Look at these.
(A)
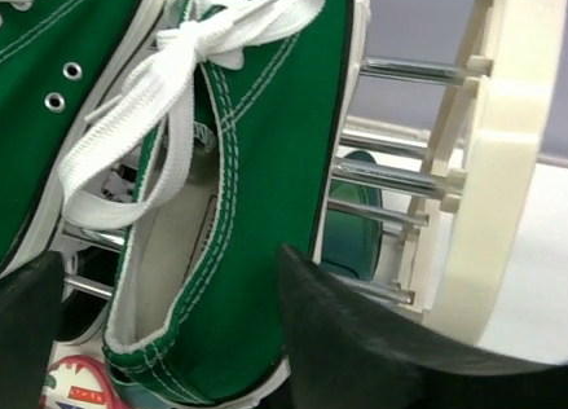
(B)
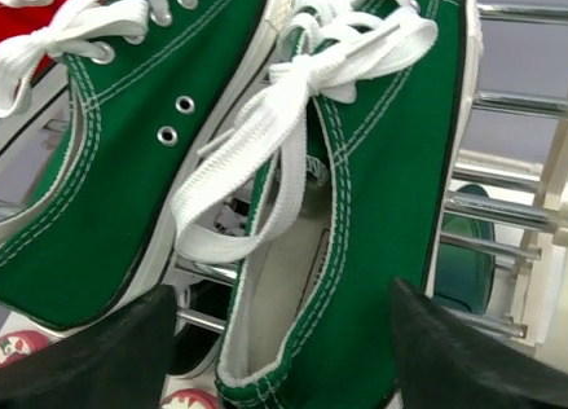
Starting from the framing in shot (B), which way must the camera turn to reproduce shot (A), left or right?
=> right
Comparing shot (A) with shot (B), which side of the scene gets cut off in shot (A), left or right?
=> left
